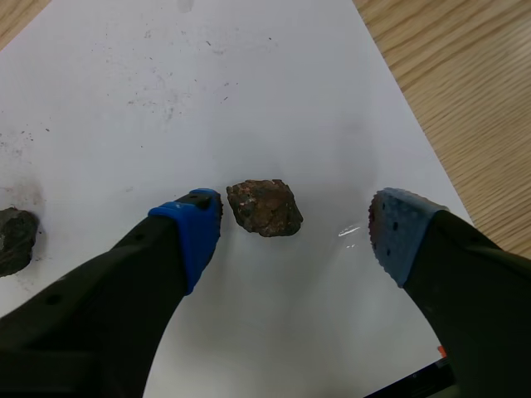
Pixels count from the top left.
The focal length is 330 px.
1. Using only one horizontal arrow key, which one, left or right, walks a crosshair from the darker mineral at (12, 240) onto the brown mineral at (265, 207)?
Options: right | left
right
2. If the arm slides the brown mineral at (265, 207) to the right in the image, does that move it away from or toward the darker mineral at (12, 240)?
Options: away from | toward
away from
